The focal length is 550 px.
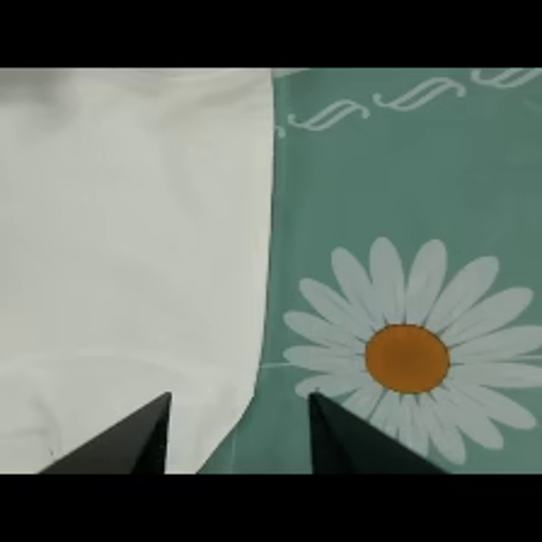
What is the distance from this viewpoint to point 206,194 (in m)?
0.263

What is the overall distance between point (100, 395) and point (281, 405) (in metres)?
0.118

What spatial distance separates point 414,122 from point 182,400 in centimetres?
19.4

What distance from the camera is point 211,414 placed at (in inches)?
12.53

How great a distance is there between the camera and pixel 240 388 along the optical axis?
0.308m

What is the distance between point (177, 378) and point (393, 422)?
12.1 cm

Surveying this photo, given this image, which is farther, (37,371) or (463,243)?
(37,371)

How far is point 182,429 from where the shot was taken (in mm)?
327

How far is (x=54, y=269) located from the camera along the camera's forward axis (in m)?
0.318

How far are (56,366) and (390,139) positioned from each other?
24.5 cm

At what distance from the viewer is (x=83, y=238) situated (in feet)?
0.984

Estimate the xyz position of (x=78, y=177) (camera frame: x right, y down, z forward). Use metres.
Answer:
(-0.080, -0.063, 0.284)

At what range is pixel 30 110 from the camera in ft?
0.908

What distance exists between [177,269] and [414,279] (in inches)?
4.64

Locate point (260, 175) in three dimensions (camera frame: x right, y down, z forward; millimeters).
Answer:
(11, -57, 249)

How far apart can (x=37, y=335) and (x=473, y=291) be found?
0.253m

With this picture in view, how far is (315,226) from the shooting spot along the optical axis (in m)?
0.252

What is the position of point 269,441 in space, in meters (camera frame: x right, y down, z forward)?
(0.020, 0.080, 0.315)

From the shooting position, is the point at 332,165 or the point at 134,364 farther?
the point at 134,364

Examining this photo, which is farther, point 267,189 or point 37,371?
point 37,371

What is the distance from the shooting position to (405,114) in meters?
0.218
